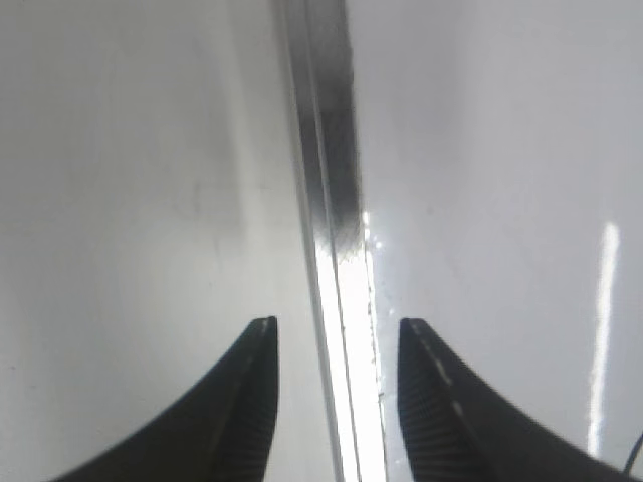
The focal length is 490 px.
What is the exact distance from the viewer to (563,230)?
0.538ft

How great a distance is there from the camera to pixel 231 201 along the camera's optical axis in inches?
5.94

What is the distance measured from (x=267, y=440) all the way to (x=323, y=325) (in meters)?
0.065

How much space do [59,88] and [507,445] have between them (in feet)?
0.442

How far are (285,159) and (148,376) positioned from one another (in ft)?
0.290

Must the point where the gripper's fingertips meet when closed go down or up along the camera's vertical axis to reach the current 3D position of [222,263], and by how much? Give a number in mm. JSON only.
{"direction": "up", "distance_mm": 23}

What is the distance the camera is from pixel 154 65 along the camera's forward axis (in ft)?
0.444

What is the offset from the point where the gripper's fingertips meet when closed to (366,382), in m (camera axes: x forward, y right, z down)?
(0.057, 0.013, 0.021)

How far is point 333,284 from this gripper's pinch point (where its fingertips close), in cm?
4.6

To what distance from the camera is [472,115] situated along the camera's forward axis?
0.482 feet

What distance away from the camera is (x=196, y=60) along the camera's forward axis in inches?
5.35

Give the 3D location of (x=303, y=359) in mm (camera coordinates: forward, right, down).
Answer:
(173, -6, 47)

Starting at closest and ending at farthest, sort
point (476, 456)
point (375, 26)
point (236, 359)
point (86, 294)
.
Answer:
1. point (476, 456)
2. point (236, 359)
3. point (375, 26)
4. point (86, 294)

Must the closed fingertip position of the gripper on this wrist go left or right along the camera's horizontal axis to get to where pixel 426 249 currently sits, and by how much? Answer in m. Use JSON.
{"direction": "right", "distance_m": 0.031}

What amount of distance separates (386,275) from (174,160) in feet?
0.249

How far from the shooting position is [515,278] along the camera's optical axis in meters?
0.169

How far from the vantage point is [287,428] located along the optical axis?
18.4 centimetres

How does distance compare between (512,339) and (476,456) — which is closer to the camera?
(476,456)

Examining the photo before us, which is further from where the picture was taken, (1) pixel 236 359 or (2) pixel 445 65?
(2) pixel 445 65

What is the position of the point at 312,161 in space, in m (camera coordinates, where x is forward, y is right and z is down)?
(0.149, -0.003, -0.019)

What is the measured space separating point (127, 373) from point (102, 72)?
0.319 feet

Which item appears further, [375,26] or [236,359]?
[375,26]

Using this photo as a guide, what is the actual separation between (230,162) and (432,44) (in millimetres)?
66

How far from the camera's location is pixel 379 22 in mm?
134

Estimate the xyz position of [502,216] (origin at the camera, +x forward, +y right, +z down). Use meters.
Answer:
(0.160, 0.058, -0.003)

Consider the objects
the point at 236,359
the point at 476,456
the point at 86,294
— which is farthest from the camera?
the point at 86,294

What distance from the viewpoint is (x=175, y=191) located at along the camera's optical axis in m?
0.148
